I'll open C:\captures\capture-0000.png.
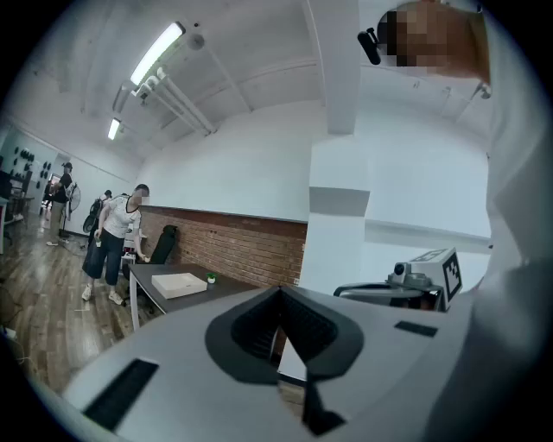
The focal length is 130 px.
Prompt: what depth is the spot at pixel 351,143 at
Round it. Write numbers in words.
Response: Eighty-four centimetres

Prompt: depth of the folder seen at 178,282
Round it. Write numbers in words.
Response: Seventy centimetres

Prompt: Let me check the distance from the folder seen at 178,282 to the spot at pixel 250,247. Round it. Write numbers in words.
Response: Seventy-two centimetres

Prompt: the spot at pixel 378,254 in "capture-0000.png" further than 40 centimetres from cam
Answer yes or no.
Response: Yes

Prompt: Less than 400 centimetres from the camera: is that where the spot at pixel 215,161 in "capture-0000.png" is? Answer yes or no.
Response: Yes

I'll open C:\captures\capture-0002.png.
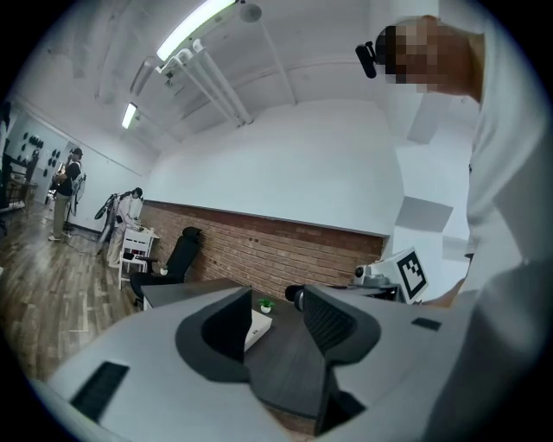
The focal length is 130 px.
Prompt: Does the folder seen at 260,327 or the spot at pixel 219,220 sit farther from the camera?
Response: The spot at pixel 219,220

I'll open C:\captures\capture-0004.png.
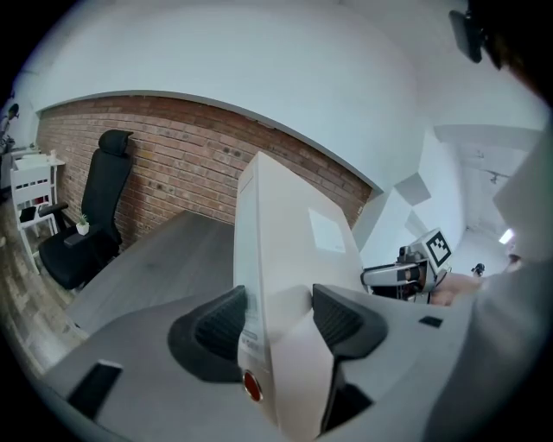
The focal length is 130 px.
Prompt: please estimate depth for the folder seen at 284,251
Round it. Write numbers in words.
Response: Eleven centimetres

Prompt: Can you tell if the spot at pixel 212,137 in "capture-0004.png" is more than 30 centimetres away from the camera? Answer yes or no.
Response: Yes

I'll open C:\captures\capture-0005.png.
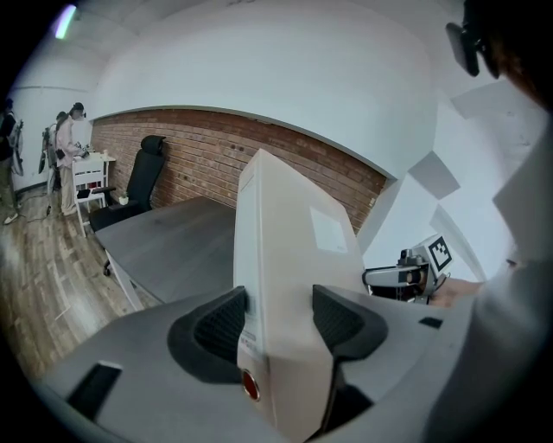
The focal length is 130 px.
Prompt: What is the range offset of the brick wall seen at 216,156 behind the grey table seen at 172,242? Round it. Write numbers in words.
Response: Forty-four centimetres

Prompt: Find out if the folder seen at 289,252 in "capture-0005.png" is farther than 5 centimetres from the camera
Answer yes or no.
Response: Yes

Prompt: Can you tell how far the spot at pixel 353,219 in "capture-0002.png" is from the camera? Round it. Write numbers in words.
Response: Eighty-six centimetres

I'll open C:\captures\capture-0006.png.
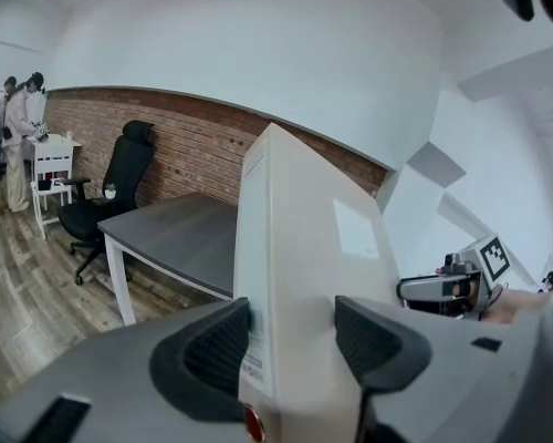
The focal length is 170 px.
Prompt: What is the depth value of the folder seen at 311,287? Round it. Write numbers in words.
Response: Ten centimetres

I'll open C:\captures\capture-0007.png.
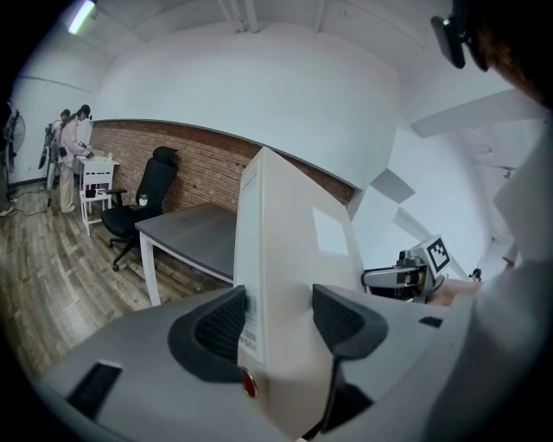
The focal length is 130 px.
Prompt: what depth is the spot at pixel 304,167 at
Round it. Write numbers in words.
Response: One hundred twelve centimetres

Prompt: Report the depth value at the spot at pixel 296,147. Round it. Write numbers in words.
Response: Ninety-six centimetres

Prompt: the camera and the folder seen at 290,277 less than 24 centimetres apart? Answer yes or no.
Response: Yes

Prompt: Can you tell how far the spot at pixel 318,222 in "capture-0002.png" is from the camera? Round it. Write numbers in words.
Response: Ninety-four centimetres

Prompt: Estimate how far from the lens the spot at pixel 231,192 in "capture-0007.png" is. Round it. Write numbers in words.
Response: One hundred twenty-one centimetres

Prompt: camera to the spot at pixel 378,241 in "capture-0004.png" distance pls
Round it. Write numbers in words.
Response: Ninety-one centimetres

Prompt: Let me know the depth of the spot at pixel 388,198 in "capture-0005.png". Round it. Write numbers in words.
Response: Seventy centimetres

